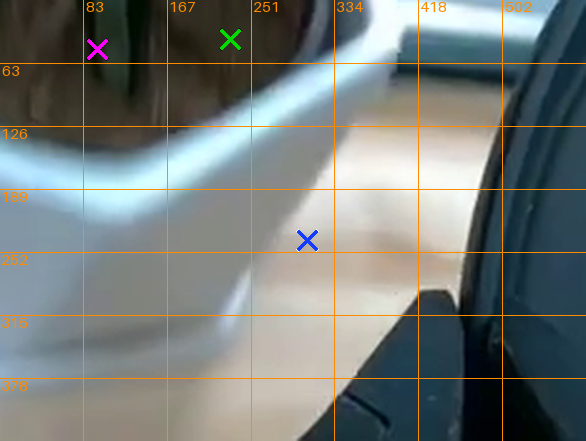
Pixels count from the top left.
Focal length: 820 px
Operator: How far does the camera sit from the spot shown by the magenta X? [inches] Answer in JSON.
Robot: {"result_in": 6.6}
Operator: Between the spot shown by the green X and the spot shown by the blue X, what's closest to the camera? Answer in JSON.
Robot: {"result": "spot shown by the green X"}
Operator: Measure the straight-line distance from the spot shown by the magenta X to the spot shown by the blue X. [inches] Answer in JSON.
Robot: {"result_in": 6.1}
